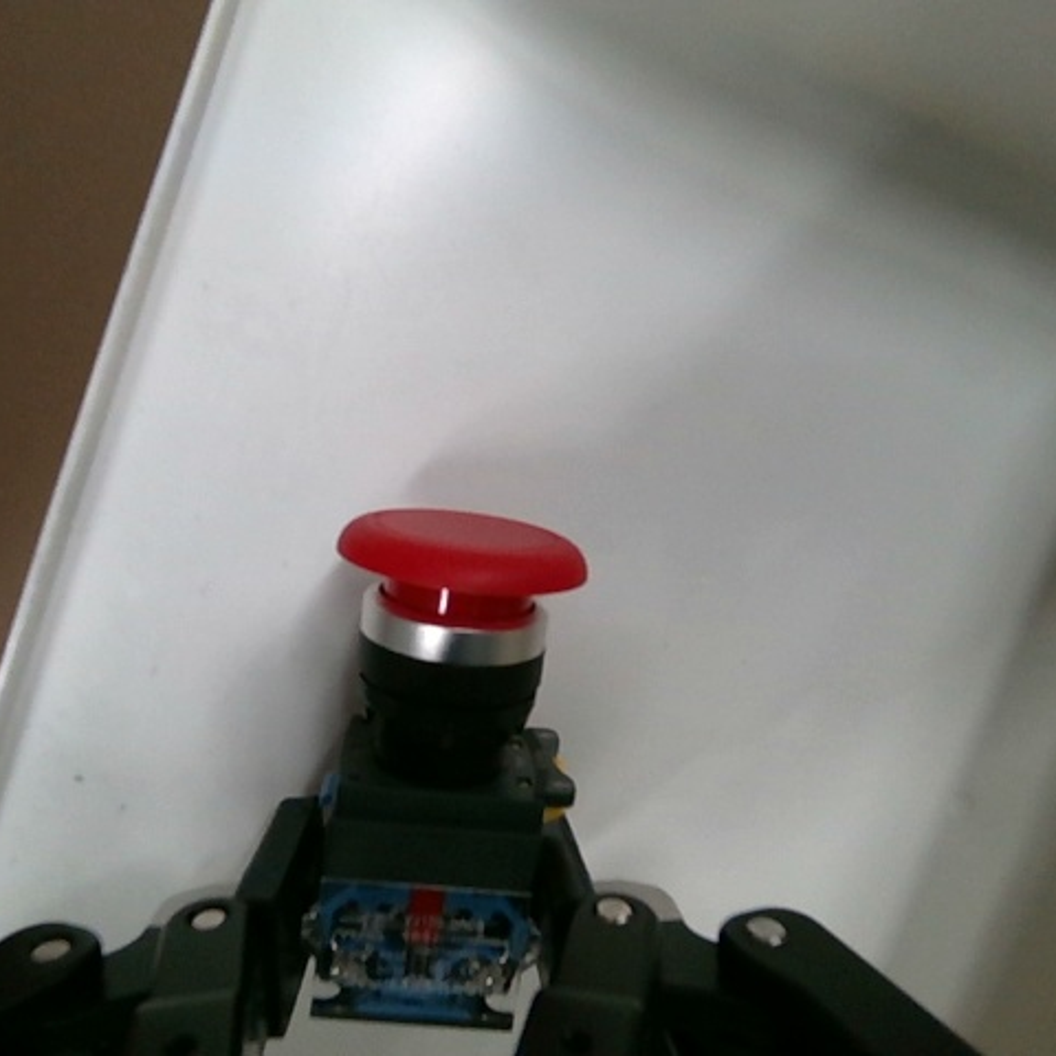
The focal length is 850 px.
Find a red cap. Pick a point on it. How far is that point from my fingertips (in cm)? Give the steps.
Where the fingertips would meet: at (422, 841), depth ≈ 16.4 cm
Red cap: at (456, 566), depth ≈ 11.7 cm
Ahead = object depth - fingertip depth = 11.7 - 16.4 = -4.7 cm
Right of the fingertips ≈ 0.8 cm
Down from the fingertips ≈ -5.5 cm
Total distance = √(ahead² + right² + down²) = √((-4.7)² + 0.8² + (-5.5)²) = 7.3 cm
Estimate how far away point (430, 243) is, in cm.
15.0
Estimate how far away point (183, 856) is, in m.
0.161
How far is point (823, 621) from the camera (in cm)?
16.9
